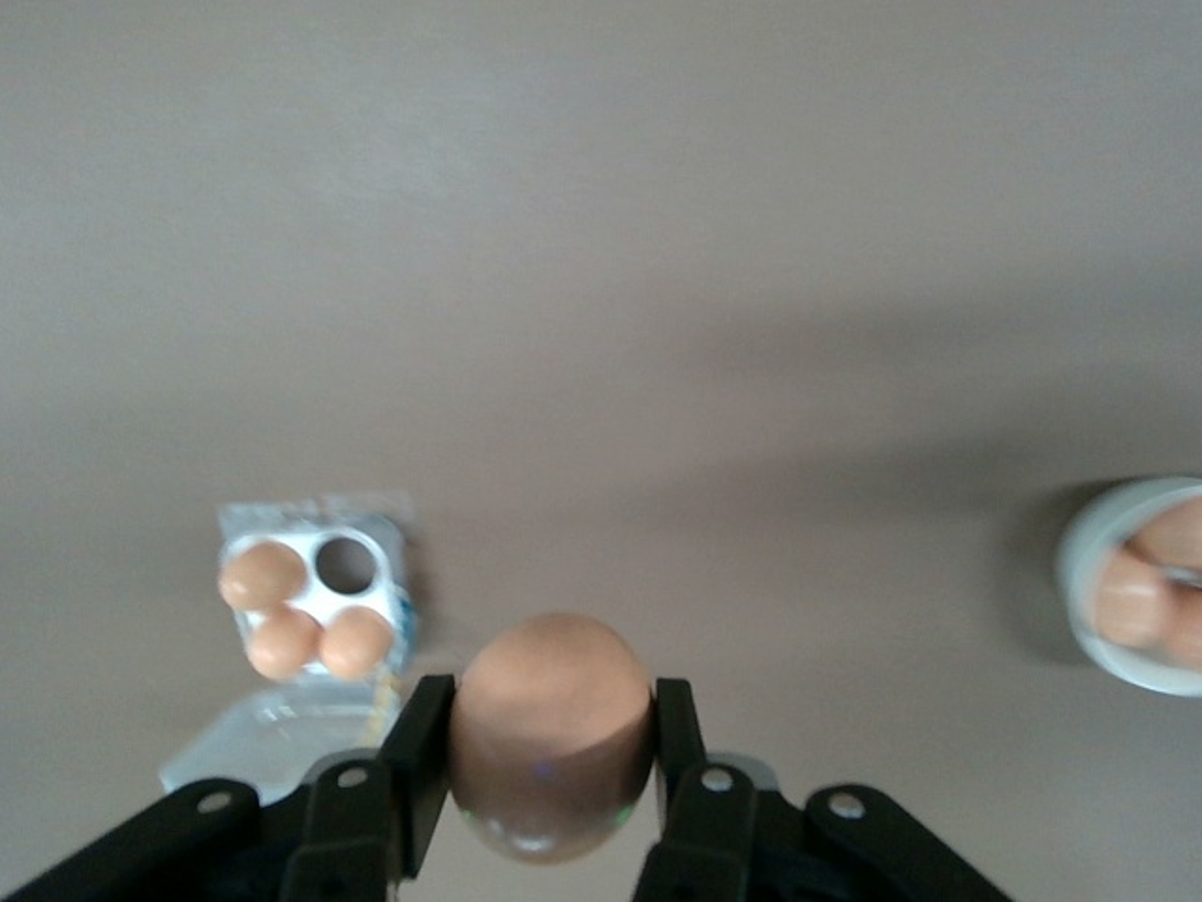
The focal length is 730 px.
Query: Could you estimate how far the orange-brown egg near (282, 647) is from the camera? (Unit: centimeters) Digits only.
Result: 43
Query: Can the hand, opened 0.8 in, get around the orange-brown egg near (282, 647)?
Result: no
